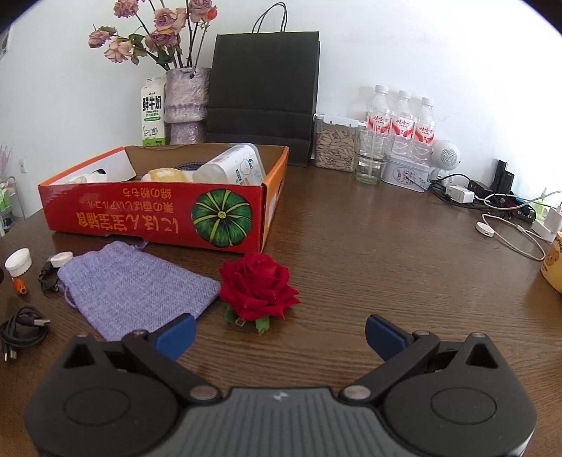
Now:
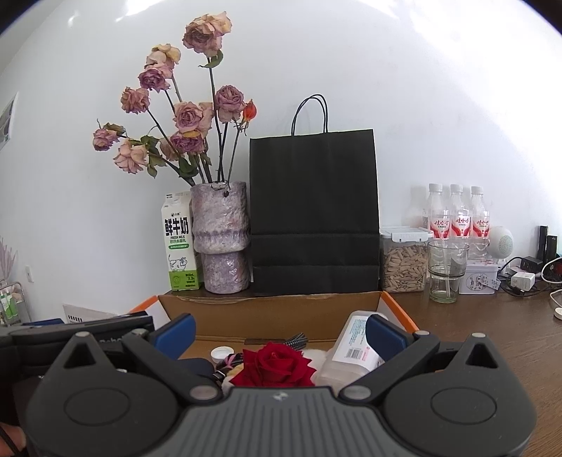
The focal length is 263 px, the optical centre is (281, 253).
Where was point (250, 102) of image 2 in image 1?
[214, 7]
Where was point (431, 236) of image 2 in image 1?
[363, 125]
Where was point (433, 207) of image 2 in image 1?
[375, 104]
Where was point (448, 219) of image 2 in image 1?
[388, 117]
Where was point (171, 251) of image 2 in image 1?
[146, 123]
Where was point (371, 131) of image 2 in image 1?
[317, 33]
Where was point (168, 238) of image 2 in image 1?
[144, 113]
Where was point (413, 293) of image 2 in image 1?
[342, 172]
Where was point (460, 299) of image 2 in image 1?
[384, 187]
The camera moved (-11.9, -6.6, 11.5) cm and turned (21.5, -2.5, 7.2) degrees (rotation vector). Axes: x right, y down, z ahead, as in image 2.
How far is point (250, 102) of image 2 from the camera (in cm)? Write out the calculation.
In image 1: (214, 7)
Lens distortion: too large to triangulate
Depth by eye ≈ 38.6 cm
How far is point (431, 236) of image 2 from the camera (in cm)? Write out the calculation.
In image 1: (363, 125)
Lens distortion: too large to triangulate
Depth by eye ≈ 46.4 cm
